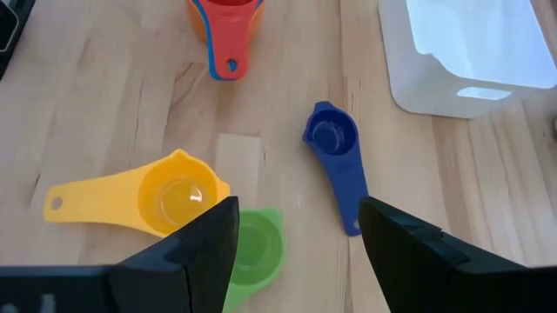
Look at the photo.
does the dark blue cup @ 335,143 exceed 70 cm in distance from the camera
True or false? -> false
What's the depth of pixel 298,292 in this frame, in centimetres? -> roughly 25.1 cm
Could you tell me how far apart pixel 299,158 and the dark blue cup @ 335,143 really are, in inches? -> roughly 1.6 in
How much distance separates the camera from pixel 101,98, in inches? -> roughly 10.6 in
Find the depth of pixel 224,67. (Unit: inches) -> roughly 9.8 in
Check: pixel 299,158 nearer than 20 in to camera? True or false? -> true
